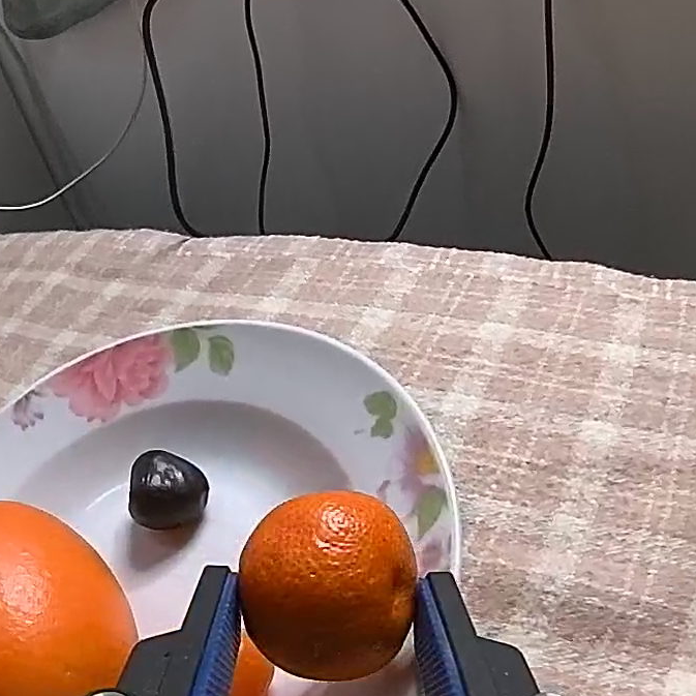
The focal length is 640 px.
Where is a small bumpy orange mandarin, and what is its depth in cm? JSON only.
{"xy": [328, 586], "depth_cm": 10.8}
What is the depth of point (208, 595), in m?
0.11
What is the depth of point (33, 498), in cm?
20.5
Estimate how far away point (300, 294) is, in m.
0.27
